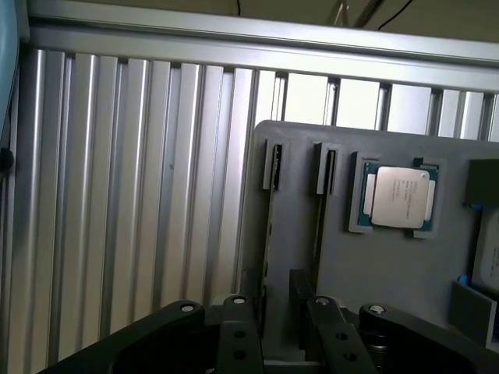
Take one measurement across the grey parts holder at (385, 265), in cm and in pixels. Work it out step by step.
Actual size ~ 17.2 cm
Edge pixels: (243, 236), (468, 257)
Size in the image = sqrt((468 - 243)**2 + (257 - 236)**2) = 226 px
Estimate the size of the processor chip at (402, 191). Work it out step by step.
Actual size ~ 4.2 cm
Edge pixels: (399, 226), (405, 167)
Size in the image = sqrt((405 - 399)**2 + (226 - 167)**2) = 59 px
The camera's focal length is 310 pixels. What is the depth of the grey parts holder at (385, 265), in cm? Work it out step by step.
Distance from the camera = focal length * actual size / size in the image = 310 * 17.2 / 226 = 23.6 cm
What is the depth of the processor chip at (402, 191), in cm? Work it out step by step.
Distance from the camera = focal length * actual size / size in the image = 310 * 4.2 / 59 = 22.1 cm
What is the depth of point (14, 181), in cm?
23.7
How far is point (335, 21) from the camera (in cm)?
100.4
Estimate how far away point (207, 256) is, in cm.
24.0
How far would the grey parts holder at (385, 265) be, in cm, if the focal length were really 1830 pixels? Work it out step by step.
Distance from the camera = focal length * actual size / size in the image = 1830 * 17.2 / 226 = 139.3 cm
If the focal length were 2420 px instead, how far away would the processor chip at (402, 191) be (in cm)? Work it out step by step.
Distance from the camera = focal length * actual size / size in the image = 2420 * 4.2 / 59 = 172.3 cm
